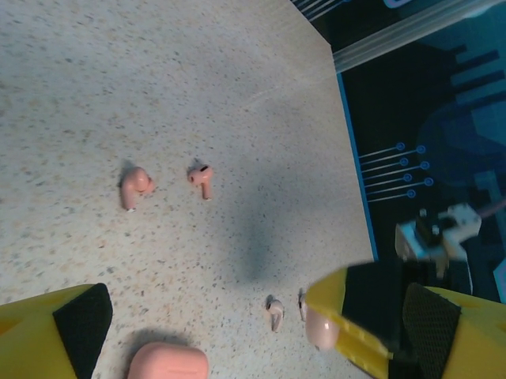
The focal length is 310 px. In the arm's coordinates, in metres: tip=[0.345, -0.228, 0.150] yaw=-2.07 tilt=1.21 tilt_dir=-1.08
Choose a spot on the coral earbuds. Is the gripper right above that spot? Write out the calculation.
Coral earbuds: pixel (136, 185)
Going straight down, the gripper lands at: (52, 311)
Offset right in the picture ~ 0.029 m
Offset up in the picture ~ 0.084 m
Picture right, in the arm's axes = (cos(yaw), sin(yaw)) = (cos(-2.07), sin(-2.07)) = (-0.479, -0.878)
Picture up, in the arm's axes = (-sin(yaw), cos(yaw)) = (0.878, -0.479)
Move = offset right * picture right + offset up * picture up = 0.029 * (-0.479, -0.878) + 0.084 * (0.878, -0.479) = (0.060, -0.066) m
New position = tip + move = (0.345, -0.228) + (0.060, -0.066) = (0.405, -0.294) m
Distance to move = sqrt(0.060**2 + (-0.066)**2) = 0.089 m
Lined up (within 0.02 m)? 0.089 >= 0.02, so no
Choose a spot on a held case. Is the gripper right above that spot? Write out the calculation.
Held case: pixel (320, 327)
Going straight down, the gripper lands at: (52, 311)
Offset right in the picture ~ 0.143 m
Offset up in the picture ~ -0.007 m
Picture right, in the arm's axes = (cos(yaw), sin(yaw)) = (cos(-2.07), sin(-2.07)) = (-0.479, -0.878)
Picture up, in the arm's axes = (-sin(yaw), cos(yaw)) = (0.878, -0.479)
Move = offset right * picture right + offset up * picture up = 0.143 * (-0.479, -0.878) + (-0.007) * (0.878, -0.479) = (-0.075, -0.122) m
New position = tip + move = (0.345, -0.228) + (-0.075, -0.122) = (0.270, -0.350) m
Distance to move = sqrt((-0.075)**2 + (-0.122)**2) = 0.143 m
Lined up (within 0.02 m)? 0.143 >= 0.02, so no
